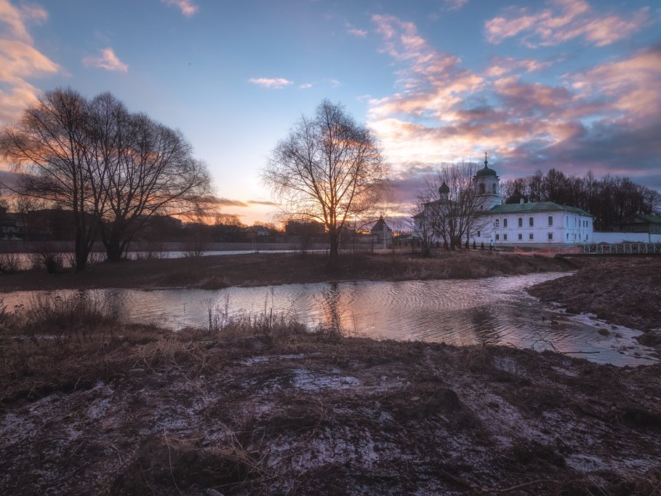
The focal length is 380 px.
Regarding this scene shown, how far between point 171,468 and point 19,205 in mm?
38452

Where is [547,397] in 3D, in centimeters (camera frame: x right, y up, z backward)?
(293, -201, -496)

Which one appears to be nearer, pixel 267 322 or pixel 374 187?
pixel 267 322

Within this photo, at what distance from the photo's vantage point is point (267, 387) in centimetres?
508

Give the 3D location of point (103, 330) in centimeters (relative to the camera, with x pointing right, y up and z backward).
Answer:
(-534, -195, -960)

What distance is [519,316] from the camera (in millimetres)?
13644

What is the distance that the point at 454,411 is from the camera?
4.30 m

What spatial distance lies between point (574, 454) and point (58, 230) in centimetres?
4306

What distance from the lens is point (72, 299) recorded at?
12662 millimetres

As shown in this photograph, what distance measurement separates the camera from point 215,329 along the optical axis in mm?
9680

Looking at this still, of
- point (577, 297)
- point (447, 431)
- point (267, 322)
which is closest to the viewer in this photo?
point (447, 431)

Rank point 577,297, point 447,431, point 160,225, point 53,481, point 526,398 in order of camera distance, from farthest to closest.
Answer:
1. point 160,225
2. point 577,297
3. point 526,398
4. point 447,431
5. point 53,481

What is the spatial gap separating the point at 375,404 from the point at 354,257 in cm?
2972

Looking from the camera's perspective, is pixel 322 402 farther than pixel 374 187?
No

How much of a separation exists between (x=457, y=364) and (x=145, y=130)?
131 ft

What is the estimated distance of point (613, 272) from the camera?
1833cm

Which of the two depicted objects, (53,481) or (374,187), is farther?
(374,187)

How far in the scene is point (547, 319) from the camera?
42.1 ft

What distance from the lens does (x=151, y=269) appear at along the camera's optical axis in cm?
3276

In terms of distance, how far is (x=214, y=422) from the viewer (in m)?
4.07

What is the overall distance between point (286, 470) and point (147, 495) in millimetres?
1018

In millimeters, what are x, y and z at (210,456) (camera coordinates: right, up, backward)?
(-981, -1729, -3312)

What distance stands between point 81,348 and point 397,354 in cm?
554
